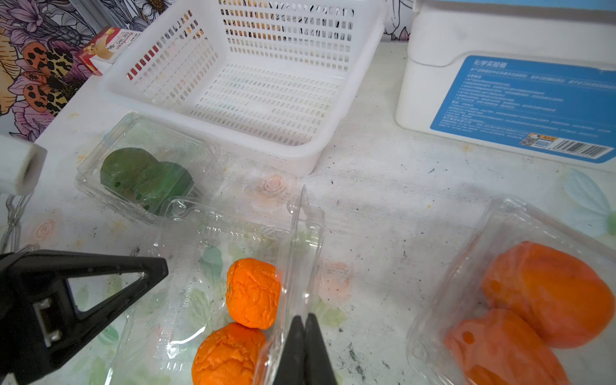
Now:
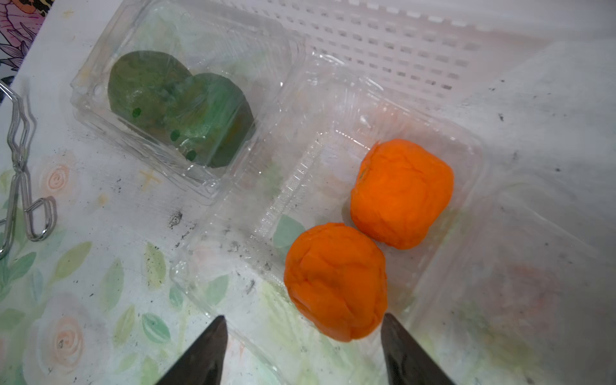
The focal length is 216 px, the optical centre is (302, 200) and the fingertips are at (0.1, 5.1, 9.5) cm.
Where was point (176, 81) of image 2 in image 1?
[146, 165]
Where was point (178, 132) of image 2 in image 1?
[140, 195]
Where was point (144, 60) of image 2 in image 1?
[127, 154]
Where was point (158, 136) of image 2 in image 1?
[129, 197]
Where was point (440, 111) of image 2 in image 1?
[302, 179]
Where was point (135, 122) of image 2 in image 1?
[116, 189]
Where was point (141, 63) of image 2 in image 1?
[125, 155]
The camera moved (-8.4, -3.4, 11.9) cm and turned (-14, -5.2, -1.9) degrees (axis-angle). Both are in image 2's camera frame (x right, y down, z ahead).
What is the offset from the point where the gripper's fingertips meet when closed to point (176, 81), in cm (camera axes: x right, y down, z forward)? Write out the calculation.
Same point in image 1: (146, 165)
Lens distortion: small, but non-square pixels can throw off triangulation
Depth by eye ≈ 17.2 cm
Right of the camera ≈ -10.0 cm
Down from the camera ≈ -8.8 cm
From the fingertips = (right, down, depth) - fingertips = (-10.0, -8.8, 17.2) - (0.1, 5.1, 9.5) = (-10.1, -13.9, 7.7) cm
If I closed now, would that point be between the fingertips? no
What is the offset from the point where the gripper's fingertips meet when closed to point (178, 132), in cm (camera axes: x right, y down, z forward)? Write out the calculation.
Same point in image 1: (140, 195)
Lens distortion: small, but non-square pixels can throw off triangulation
Depth by eye ≈ 16.1 cm
Right of the camera ≈ -9.3 cm
Down from the camera ≈ -4.8 cm
From the fingertips = (right, down, depth) - fingertips = (-9.3, -4.8, 16.1) - (0.1, 5.1, 9.5) = (-9.4, -9.9, 6.6) cm
If I closed now, would that point be between the fingertips? no
